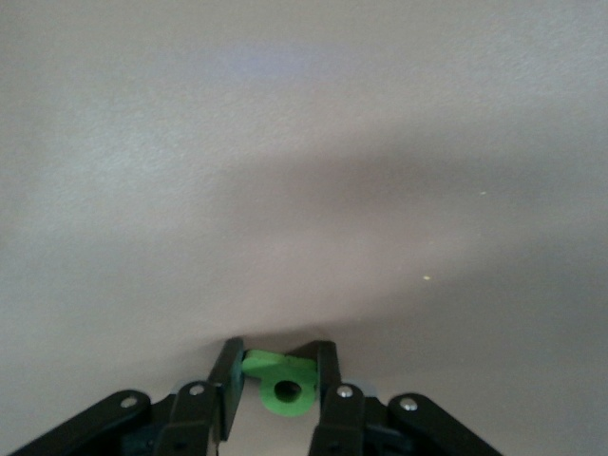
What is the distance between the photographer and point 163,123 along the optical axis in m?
0.143

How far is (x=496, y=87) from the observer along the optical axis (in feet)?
0.447

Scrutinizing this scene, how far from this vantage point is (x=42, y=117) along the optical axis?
0.473ft

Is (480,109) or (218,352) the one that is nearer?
(480,109)

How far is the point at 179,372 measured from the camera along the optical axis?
0.161 m

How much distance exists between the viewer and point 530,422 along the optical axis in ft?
0.525

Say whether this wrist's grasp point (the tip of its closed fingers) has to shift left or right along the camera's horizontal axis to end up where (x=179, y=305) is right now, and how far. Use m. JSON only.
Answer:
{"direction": "left", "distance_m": 0.043}

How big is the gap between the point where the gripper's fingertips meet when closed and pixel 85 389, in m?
0.090

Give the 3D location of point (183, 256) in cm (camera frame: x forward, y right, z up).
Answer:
(15.2, -5.1, -1.1)

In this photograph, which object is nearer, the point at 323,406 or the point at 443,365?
the point at 323,406

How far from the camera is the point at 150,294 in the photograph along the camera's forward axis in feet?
0.509

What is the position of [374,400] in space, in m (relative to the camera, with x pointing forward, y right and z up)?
(0.121, 0.023, -0.056)

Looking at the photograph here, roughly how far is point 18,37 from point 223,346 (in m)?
0.145

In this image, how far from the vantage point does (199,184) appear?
0.146 m

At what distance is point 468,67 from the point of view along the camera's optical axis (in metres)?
0.135

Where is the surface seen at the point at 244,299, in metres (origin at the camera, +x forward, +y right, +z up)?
(0.154, -0.026, -0.029)

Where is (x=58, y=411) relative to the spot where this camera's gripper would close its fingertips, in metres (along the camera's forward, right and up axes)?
(0.003, -0.103, -0.024)

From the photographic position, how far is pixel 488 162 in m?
0.141

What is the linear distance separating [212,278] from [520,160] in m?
0.131

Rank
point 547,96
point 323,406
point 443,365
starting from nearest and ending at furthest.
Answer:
point 323,406
point 547,96
point 443,365

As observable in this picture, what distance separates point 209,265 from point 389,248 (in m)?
0.074

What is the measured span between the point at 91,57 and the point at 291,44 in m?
0.077

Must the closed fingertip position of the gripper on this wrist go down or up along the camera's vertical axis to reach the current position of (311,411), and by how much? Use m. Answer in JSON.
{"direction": "down", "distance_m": 0.020}

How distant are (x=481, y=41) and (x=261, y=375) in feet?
0.503

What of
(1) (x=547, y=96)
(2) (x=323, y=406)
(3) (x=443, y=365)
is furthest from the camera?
(3) (x=443, y=365)

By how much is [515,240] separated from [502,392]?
0.221 ft
